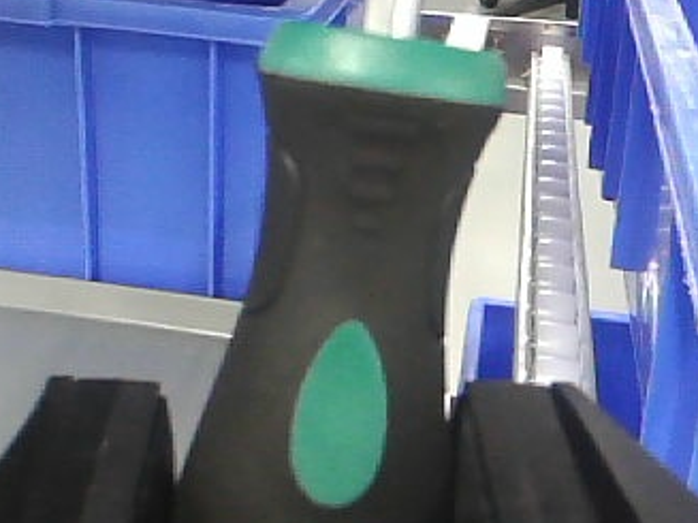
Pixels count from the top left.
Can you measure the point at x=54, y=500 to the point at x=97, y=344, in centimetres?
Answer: 43 cm
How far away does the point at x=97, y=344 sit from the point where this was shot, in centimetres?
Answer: 51 cm
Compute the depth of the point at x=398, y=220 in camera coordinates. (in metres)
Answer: 0.10 m
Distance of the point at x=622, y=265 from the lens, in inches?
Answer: 23 in
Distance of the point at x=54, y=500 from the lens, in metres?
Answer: 0.09 m
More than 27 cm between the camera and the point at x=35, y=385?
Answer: yes
